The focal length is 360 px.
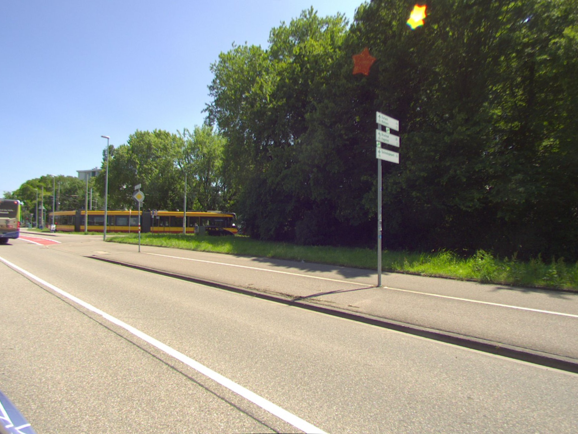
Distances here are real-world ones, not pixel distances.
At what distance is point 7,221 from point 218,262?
64.2 ft

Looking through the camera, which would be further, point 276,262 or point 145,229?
point 145,229

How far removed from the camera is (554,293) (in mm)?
7540

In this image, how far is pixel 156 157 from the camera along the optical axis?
216ft

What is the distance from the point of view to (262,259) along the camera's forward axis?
1442 centimetres

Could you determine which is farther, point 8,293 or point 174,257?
point 174,257

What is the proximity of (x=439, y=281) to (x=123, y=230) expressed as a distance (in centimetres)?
4983

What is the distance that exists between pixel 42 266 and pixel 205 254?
643 centimetres

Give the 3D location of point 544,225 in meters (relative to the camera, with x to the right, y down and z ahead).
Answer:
(10.10, 0.32, 14.58)

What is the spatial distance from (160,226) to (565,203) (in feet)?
160

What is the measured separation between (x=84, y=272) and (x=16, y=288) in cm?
342

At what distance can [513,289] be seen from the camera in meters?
8.00

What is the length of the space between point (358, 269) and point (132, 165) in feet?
198

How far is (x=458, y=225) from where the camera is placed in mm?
19327

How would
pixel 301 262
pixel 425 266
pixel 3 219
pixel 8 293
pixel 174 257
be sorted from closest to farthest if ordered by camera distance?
pixel 8 293 < pixel 425 266 < pixel 301 262 < pixel 174 257 < pixel 3 219

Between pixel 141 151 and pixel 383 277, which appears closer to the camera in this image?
pixel 383 277

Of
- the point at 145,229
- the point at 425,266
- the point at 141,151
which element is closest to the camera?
the point at 425,266

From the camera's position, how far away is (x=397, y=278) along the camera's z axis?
9.47 metres

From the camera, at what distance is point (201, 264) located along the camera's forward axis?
523 inches

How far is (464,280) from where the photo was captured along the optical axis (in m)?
9.11

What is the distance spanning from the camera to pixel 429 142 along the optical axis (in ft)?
49.7

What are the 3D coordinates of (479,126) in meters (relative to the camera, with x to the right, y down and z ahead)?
(7.15, -3.28, 13.71)

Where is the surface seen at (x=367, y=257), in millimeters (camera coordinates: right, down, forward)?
(2556, 1297, 11898)
